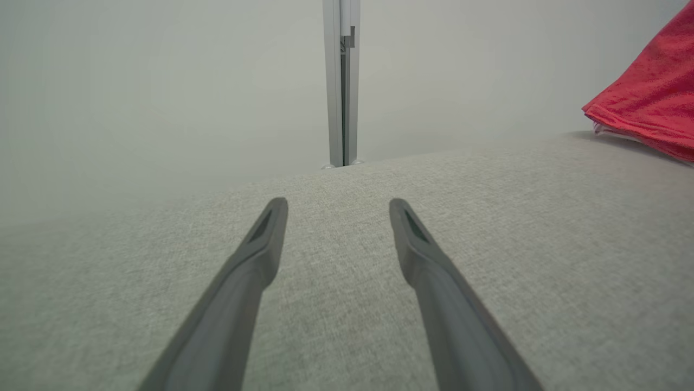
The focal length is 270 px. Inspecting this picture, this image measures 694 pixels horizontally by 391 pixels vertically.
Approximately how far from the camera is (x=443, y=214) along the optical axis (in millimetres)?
180

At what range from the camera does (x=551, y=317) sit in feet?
0.354

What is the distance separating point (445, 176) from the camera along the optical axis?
0.238 meters

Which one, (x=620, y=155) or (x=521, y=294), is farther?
(x=620, y=155)

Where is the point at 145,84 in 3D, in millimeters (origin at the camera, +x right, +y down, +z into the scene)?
(-330, -166, 421)

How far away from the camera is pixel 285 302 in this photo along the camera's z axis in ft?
0.402

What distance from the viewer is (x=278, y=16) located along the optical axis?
44.0 cm

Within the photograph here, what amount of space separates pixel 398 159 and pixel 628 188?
0.192 metres

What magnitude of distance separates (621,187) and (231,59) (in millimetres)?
529

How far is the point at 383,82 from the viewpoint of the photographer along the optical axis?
55.5 cm

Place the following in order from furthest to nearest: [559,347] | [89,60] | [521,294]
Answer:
[89,60]
[521,294]
[559,347]

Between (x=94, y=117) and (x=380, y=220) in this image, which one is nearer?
(x=380, y=220)

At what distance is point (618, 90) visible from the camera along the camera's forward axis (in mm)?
319

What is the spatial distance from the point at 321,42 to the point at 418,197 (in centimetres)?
40.2

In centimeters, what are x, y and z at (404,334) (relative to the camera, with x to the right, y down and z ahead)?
(2.3, 6.0, 10.5)

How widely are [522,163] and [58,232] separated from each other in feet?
1.332

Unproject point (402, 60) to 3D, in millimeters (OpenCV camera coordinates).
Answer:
(115, -262, 546)

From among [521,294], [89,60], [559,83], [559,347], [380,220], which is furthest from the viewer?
[559,83]

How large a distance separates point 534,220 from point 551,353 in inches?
3.73

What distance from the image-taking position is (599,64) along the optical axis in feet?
2.361

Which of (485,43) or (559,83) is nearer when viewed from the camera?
(485,43)

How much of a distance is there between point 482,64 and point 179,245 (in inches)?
27.09

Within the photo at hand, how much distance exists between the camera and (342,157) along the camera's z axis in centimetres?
61.3
